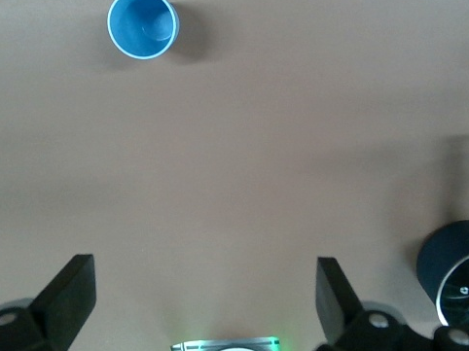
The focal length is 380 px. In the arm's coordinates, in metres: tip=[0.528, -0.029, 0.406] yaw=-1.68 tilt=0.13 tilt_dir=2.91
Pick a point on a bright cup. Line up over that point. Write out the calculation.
Bright cup: pixel (144, 22)
Spot straight below the gripper: (228, 102)
Gap right in the picture ≈ -0.116 m
Gap up in the picture ≈ 0.116 m
Picture right, in the arm's axes = (cos(yaw), sin(yaw)) = (cos(-1.68), sin(-1.68)) = (-0.109, -0.994)
Picture up, in the arm's axes = (-sin(yaw), cos(yaw)) = (0.994, -0.109)
Move = gap right * picture right + gap up * picture up = -0.116 * (-0.109, -0.994) + 0.116 * (0.994, -0.109) = (0.128, 0.103) m
Target = tip + move = (0.528, -0.029) + (0.128, 0.103) = (0.656, 0.074) m
Length of the move = sqrt(0.128^2 + 0.103^2) = 0.164 m
Lined up already (within 0.02 m)? 0.164 >= 0.02, so no
